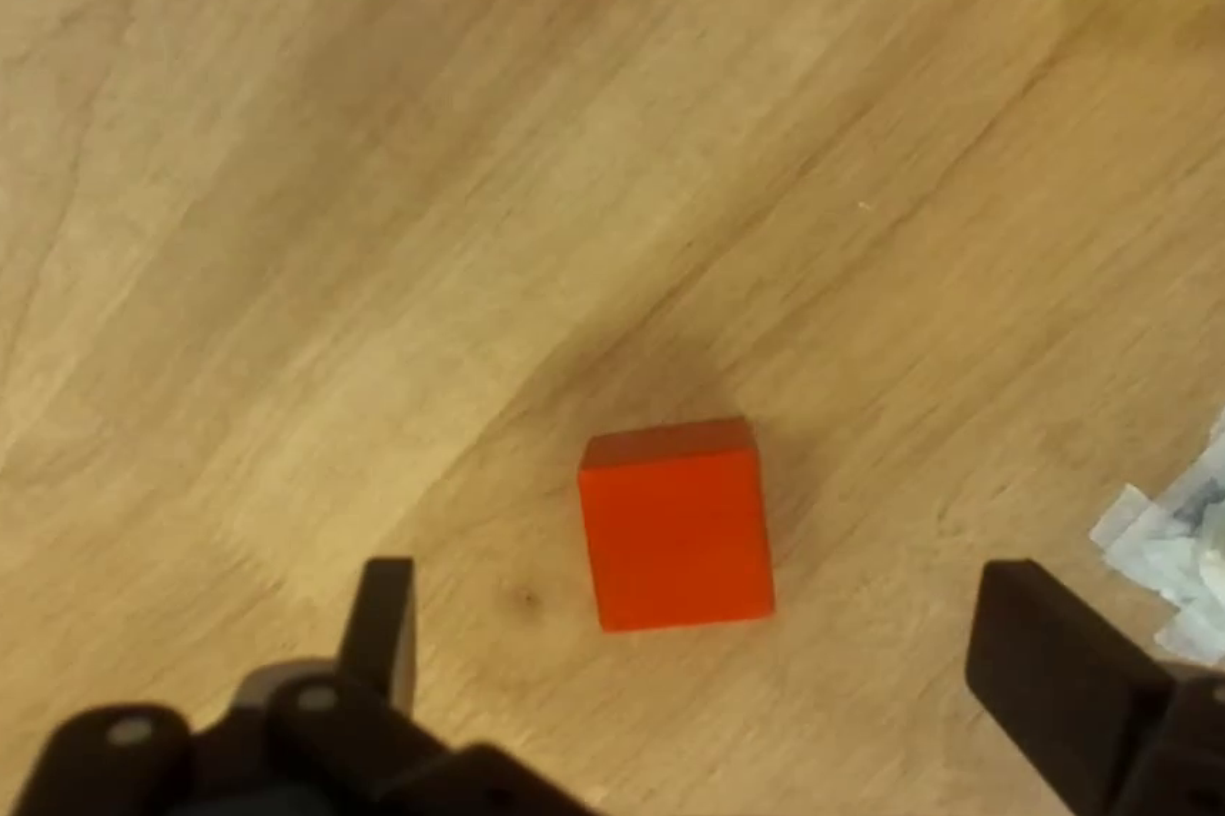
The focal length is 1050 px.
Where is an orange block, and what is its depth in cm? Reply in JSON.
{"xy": [679, 542], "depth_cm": 18.6}
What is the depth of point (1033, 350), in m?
0.199
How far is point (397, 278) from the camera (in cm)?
21.5
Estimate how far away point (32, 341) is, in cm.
23.2
